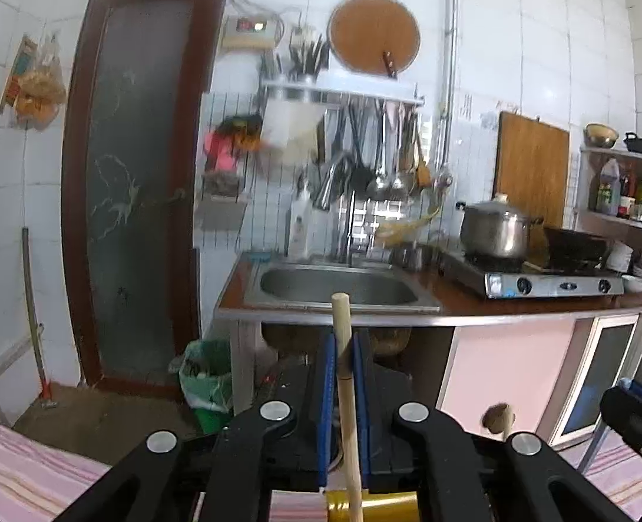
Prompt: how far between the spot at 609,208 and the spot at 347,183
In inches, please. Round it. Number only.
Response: 50

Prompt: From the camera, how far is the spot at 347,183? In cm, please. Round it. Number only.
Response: 122

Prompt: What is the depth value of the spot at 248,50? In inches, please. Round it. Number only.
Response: 47

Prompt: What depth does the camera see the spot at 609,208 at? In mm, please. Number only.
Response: 1306

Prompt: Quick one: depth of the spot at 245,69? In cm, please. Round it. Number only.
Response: 121

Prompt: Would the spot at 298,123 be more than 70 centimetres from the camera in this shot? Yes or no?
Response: yes

